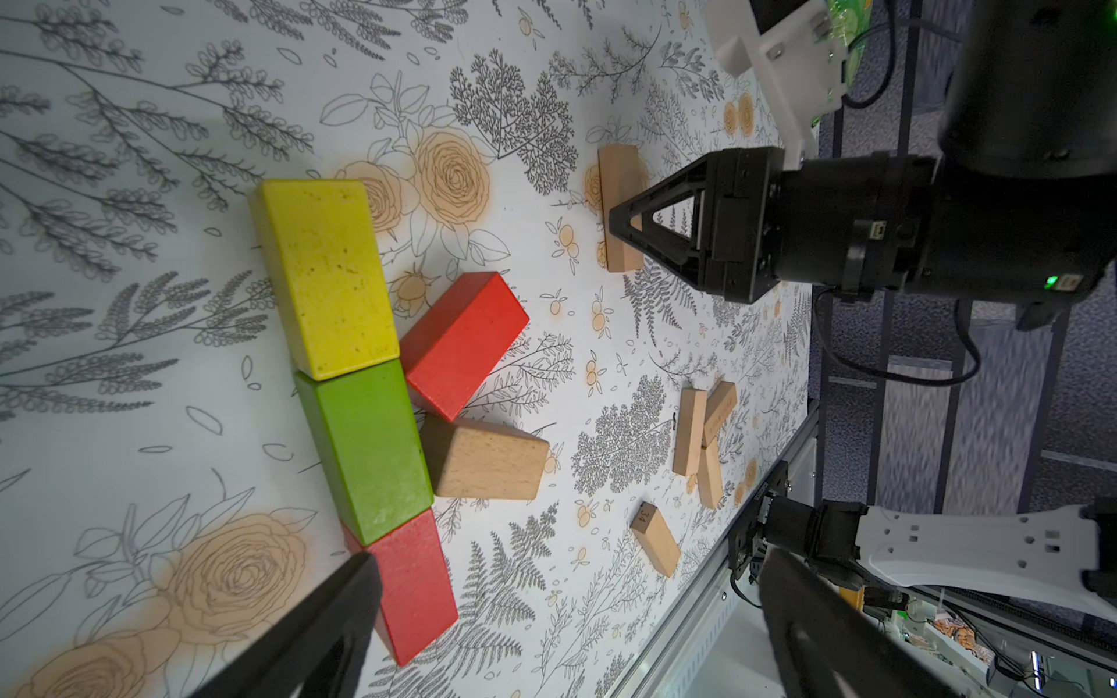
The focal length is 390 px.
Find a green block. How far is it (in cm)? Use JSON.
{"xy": [358, 405], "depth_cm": 13.8}
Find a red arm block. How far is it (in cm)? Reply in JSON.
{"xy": [471, 326], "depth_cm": 16.8}
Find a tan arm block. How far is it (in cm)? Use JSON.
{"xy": [723, 398], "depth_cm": 40.3}
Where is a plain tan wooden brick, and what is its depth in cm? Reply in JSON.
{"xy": [486, 459], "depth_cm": 18.0}
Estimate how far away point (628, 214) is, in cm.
24.5
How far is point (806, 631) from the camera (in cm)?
7.9
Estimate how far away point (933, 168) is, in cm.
16.1
